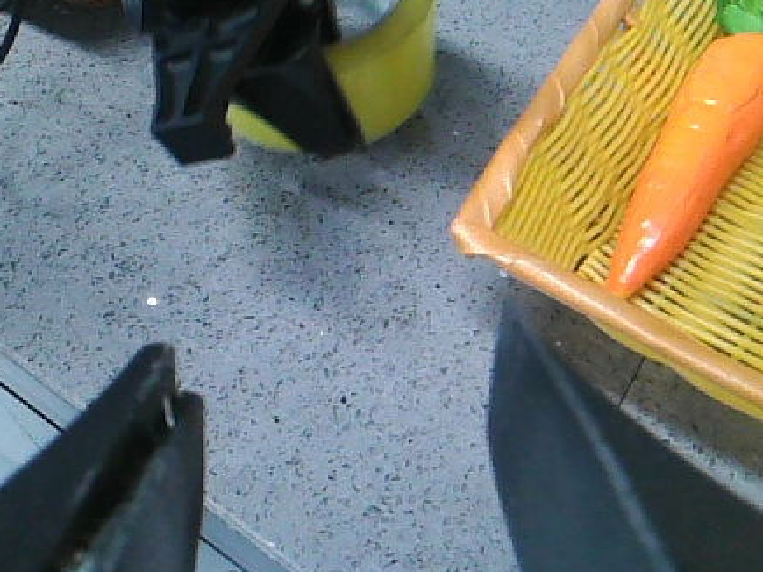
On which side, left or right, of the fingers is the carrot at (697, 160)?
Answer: right
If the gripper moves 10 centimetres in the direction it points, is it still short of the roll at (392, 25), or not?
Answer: yes
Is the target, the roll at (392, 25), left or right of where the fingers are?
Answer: right
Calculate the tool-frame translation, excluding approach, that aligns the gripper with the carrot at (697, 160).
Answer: right: 14.3 centimetres, down: 4.8 centimetres
